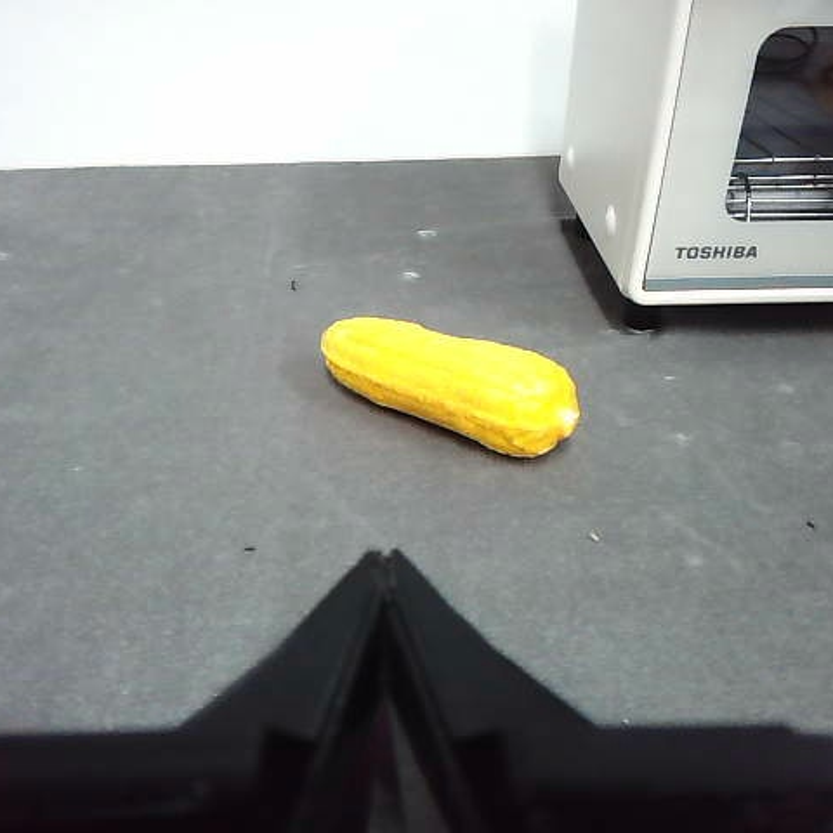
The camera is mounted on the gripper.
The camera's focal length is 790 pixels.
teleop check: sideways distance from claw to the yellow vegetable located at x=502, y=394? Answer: 0.049 meters right
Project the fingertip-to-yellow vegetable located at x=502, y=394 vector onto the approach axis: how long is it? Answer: 0.205 meters
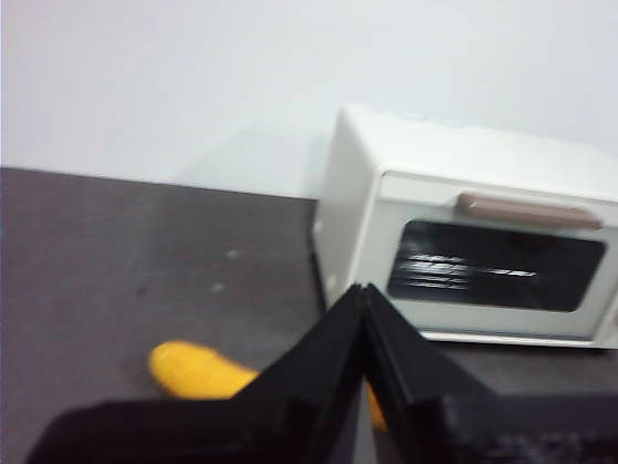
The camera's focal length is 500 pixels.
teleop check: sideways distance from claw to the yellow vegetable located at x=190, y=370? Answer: 0.136 meters left
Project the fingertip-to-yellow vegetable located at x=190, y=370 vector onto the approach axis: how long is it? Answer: 0.220 meters
